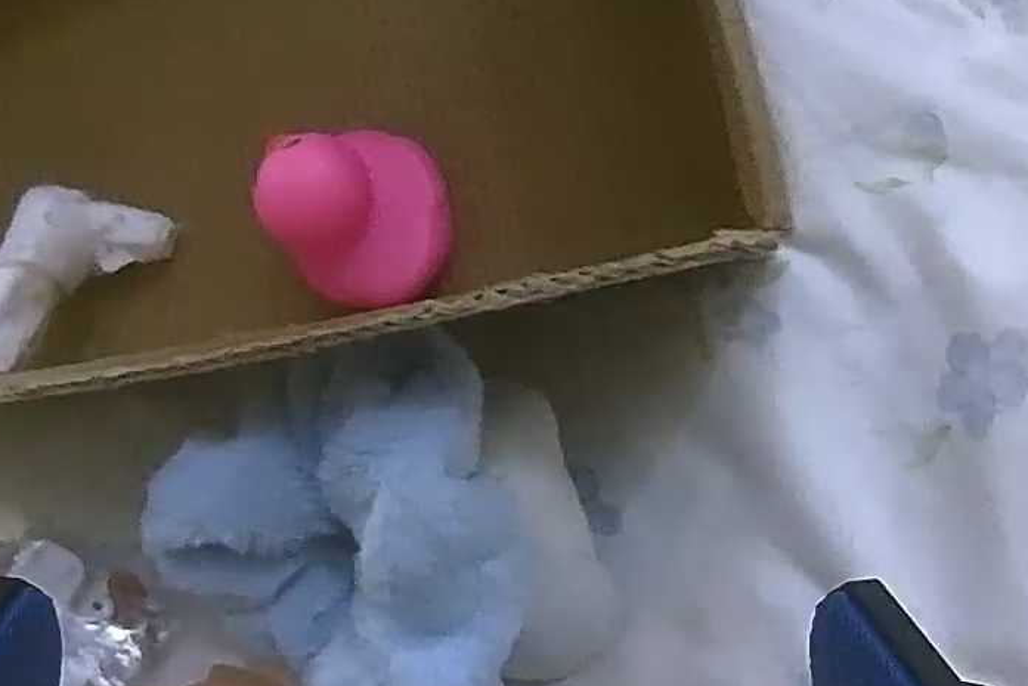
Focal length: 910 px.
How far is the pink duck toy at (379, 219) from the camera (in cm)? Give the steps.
Real span: about 4.6 cm
Edges: (257, 219), (449, 219)
Span in the image = 449 - 257 = 192 px
Distance = focal length * real span / span in the image = 910 * 4.6 / 192 = 21.8 cm
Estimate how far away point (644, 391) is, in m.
0.204
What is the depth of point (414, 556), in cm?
15.2
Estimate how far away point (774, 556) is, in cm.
18.1
